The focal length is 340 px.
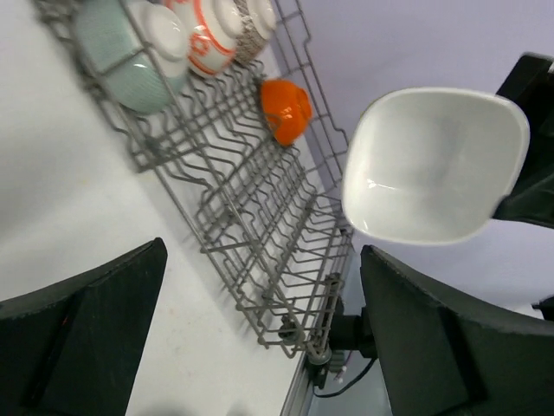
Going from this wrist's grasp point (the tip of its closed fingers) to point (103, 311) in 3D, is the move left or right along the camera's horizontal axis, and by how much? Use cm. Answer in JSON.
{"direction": "left", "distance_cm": 4.4}

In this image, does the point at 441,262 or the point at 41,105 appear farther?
the point at 441,262

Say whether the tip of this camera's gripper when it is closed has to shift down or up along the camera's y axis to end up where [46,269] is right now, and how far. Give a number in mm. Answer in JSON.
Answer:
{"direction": "down", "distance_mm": 26}

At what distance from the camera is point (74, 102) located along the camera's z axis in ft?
0.942

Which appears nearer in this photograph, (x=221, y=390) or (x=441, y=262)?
(x=221, y=390)

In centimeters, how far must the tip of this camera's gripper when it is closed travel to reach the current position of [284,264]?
39.1

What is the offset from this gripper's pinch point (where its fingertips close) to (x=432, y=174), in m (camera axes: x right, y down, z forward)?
(0.109, -0.041, 0.074)

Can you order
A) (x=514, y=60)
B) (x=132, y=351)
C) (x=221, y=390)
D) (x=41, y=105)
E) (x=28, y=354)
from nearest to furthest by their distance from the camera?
(x=28, y=354)
(x=132, y=351)
(x=41, y=105)
(x=221, y=390)
(x=514, y=60)

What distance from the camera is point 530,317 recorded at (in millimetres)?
73

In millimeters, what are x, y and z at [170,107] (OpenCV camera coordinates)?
(-120, -116, 382)

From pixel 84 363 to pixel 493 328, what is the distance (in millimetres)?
95

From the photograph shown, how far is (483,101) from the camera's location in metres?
0.184

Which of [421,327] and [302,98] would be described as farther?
[302,98]

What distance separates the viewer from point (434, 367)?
7.9 centimetres

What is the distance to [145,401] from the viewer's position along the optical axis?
11.75 inches

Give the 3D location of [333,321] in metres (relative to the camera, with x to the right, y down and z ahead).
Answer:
(0.104, 0.200, 0.607)

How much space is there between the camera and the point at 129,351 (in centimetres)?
11.4

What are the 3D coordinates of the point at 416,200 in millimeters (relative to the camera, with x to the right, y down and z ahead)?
(95, -6, 228)

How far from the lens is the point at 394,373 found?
0.348ft

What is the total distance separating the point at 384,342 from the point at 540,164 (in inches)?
8.87

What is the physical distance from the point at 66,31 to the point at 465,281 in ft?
2.912

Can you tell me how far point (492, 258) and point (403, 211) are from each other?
0.678 meters

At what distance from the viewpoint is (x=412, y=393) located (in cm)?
9.2

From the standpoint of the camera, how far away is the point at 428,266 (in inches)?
32.72

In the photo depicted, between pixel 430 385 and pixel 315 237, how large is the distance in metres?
0.587

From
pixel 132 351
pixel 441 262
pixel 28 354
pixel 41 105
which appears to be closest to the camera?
pixel 28 354

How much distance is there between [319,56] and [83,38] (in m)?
0.489
